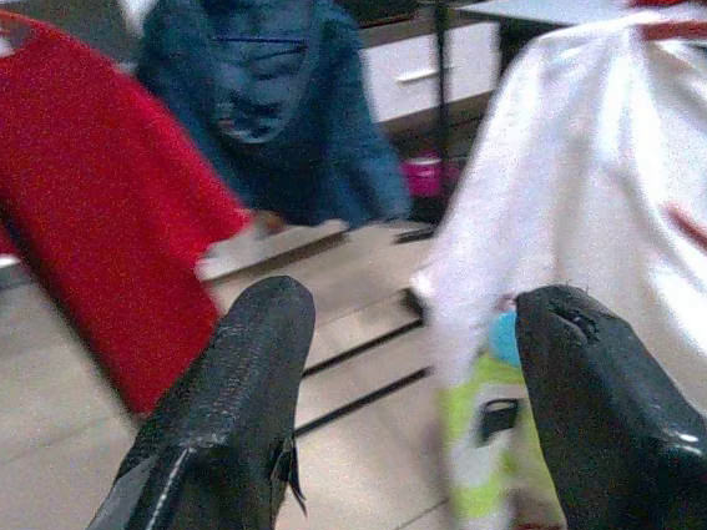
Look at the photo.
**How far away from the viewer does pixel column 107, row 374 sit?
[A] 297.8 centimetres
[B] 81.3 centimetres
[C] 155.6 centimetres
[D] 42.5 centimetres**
B

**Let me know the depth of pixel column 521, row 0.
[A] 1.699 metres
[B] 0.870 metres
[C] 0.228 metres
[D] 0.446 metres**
B

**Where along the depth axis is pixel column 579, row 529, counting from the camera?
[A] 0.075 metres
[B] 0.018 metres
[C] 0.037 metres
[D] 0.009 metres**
A

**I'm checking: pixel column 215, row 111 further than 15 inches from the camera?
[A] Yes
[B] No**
A

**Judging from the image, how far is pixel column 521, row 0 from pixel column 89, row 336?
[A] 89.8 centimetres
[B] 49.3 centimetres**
A

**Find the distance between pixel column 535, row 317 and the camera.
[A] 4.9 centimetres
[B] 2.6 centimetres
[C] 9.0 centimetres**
C

